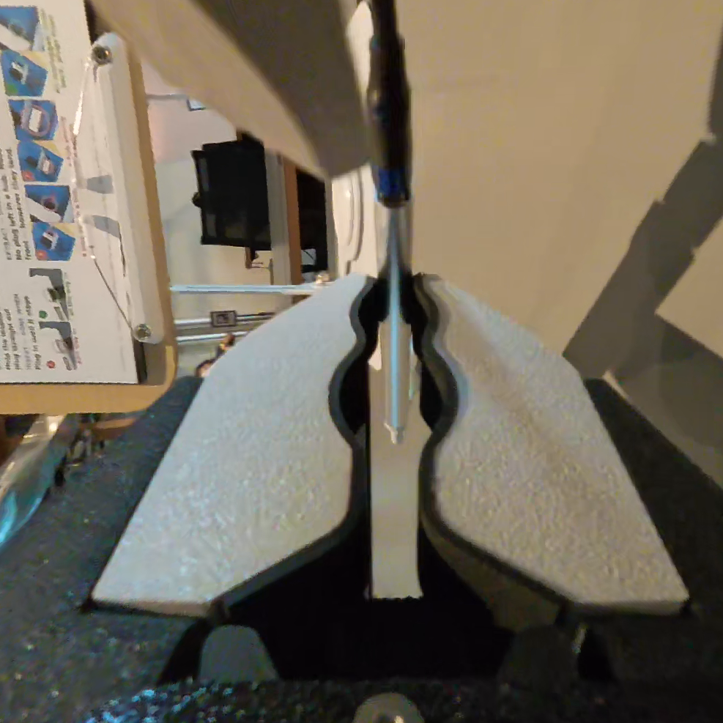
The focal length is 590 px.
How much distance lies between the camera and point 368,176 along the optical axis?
14.52 inches

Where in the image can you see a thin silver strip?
[396, 360]

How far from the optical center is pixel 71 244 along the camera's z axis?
44.6 cm

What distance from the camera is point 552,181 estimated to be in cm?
16.4

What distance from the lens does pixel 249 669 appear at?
5.9 cm

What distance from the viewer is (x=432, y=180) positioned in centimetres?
26.4

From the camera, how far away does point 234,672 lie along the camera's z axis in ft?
0.192
